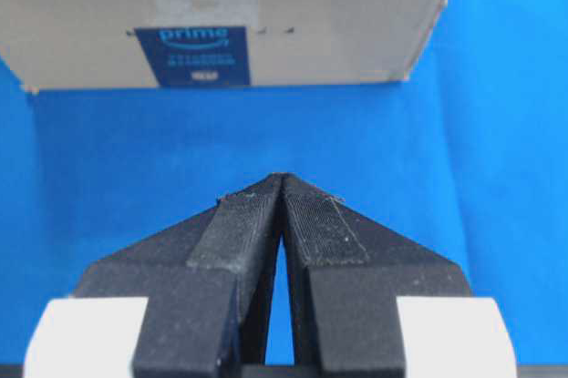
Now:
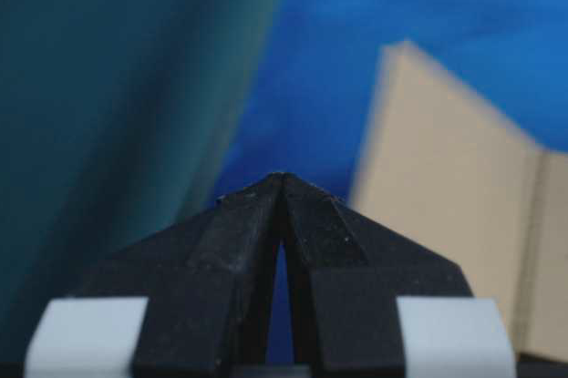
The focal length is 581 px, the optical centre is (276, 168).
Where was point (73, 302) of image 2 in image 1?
on the gripper
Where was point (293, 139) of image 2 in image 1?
out of view
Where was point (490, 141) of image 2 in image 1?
out of view
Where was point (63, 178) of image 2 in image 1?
out of view
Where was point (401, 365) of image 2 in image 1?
on the gripper
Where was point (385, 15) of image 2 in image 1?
out of view
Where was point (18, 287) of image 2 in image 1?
out of view
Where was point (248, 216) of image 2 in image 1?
on the gripper
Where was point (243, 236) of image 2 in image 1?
on the gripper
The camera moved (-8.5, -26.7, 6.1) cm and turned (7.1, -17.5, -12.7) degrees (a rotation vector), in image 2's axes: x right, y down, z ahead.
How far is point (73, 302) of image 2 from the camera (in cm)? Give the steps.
In image 1: it moves with the camera, so can't triangulate
Estimated depth ≈ 7.2 cm
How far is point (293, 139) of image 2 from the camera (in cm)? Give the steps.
In image 1: out of view, so can't triangulate
Estimated depth ≈ 40.4 cm
